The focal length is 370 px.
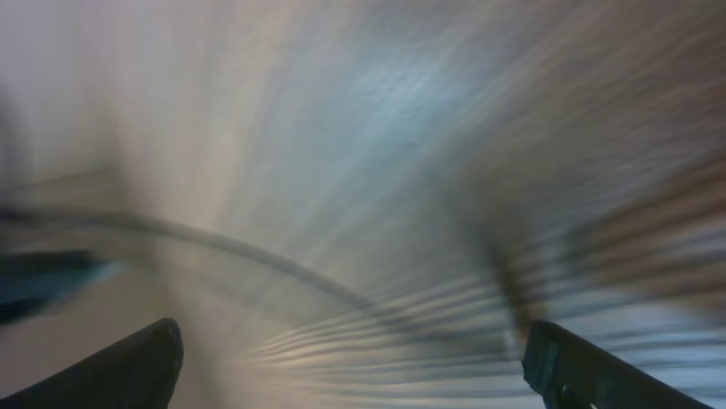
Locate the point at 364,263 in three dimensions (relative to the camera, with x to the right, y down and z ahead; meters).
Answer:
(0.003, 0.029, 0.182)

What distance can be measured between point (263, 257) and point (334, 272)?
9.2 centimetres

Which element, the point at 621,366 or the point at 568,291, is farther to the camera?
the point at 568,291

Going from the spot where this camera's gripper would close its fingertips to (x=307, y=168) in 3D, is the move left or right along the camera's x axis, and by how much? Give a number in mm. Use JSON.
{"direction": "left", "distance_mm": 26}

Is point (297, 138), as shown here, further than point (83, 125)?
No

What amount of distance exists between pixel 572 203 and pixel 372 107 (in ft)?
0.26

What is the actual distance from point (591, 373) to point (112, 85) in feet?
1.93

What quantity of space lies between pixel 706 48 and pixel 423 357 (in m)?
0.15

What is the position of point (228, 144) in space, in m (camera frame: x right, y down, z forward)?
(-0.092, -0.041, 0.259)

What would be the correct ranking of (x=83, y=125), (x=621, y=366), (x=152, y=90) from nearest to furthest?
(x=621, y=366)
(x=152, y=90)
(x=83, y=125)

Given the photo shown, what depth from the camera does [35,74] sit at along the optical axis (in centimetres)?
54.7

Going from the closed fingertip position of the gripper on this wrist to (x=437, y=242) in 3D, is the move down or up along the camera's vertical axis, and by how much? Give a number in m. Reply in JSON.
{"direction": "up", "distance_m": 0.020}

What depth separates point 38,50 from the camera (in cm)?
51.8

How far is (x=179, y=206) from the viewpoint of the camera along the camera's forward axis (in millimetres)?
421

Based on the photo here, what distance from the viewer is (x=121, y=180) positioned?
0.69m

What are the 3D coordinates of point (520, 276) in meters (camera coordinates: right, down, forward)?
(0.052, 0.024, 0.119)

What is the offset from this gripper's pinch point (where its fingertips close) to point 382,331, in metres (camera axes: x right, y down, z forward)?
(0.012, 0.031, 0.096)

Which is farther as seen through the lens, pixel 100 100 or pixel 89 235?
pixel 89 235

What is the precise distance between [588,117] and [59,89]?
0.75 metres

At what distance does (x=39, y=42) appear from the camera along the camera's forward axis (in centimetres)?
51.0

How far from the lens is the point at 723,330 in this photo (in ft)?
0.28

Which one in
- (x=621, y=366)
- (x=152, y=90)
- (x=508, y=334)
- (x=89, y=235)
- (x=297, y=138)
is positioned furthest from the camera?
(x=89, y=235)

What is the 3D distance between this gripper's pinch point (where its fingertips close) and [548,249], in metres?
0.06

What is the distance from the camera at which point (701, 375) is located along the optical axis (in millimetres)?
90

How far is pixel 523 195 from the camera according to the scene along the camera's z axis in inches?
4.28

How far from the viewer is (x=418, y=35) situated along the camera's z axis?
0.12 metres

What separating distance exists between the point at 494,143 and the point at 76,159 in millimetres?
868
